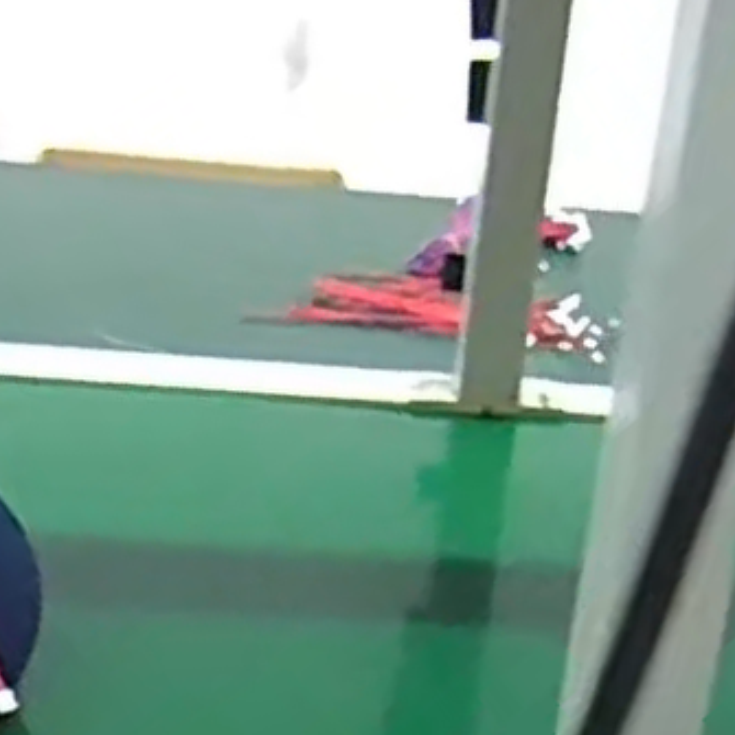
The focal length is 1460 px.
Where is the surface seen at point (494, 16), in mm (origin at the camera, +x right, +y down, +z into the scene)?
(76, -211, 858)

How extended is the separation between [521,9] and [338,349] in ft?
1.064

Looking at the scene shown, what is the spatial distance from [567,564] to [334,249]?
44.6 centimetres

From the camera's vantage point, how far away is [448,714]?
0.804 meters

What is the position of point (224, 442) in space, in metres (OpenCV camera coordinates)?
(-0.088, 0.046, 0.924)

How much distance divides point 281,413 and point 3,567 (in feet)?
1.052

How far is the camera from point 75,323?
1233mm

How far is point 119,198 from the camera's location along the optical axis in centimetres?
127.8

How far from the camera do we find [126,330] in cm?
123.3

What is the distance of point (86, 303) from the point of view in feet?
4.080

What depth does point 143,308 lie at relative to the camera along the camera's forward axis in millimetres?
1243

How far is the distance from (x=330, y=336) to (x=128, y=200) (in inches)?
11.53

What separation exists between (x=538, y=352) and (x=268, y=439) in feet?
0.629

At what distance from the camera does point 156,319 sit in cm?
124.0

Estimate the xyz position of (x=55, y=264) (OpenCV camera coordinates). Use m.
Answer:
(-0.266, -0.089, 1.258)

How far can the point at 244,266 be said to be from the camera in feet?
4.107

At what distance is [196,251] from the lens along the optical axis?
4.144 feet
